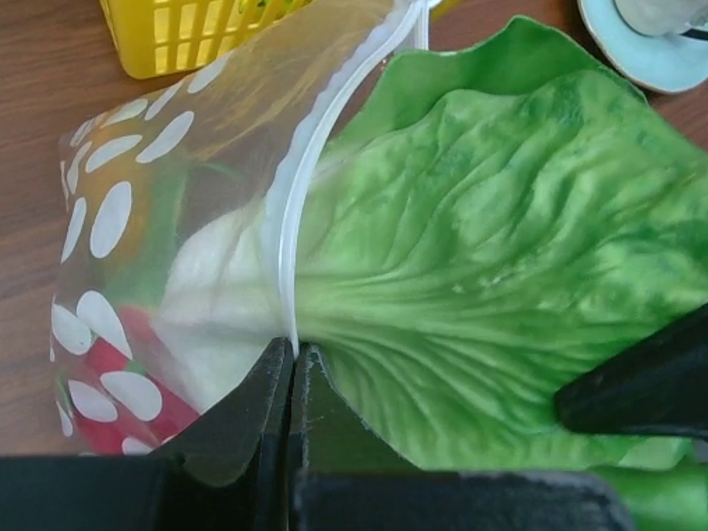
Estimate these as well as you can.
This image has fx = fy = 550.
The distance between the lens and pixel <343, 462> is 8 centimeters.
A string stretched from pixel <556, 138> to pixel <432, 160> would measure 3 centimeters.
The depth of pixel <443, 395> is 14 centimeters.
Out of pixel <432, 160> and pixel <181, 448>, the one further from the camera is pixel <432, 160>.
